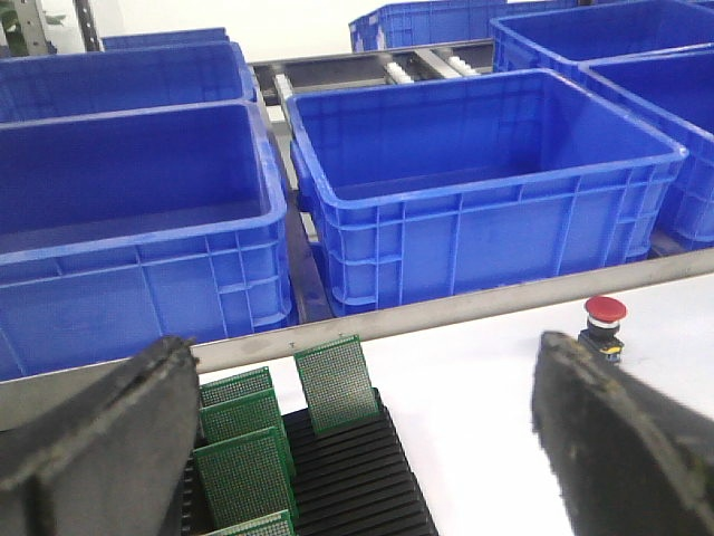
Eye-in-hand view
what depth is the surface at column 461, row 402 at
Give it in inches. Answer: 21.4 in
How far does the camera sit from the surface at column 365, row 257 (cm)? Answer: 59.2 cm
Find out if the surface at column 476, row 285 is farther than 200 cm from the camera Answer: No
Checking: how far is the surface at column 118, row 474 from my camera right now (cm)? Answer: 7.7 cm
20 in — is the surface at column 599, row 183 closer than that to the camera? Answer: No
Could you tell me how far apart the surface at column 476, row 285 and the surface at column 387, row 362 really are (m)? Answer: 0.149 m
